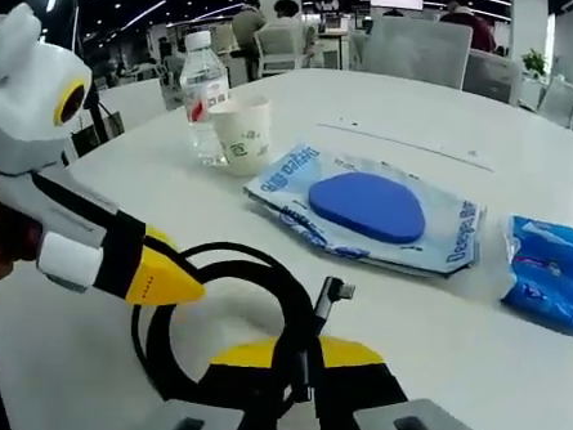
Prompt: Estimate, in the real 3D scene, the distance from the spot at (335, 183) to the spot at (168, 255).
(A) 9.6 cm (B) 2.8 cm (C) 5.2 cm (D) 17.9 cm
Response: D

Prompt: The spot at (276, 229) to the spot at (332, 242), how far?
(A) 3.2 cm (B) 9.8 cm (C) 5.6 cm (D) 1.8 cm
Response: C

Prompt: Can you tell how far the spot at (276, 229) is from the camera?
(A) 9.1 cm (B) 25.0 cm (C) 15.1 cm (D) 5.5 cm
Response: B

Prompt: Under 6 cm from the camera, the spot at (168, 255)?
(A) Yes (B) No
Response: B

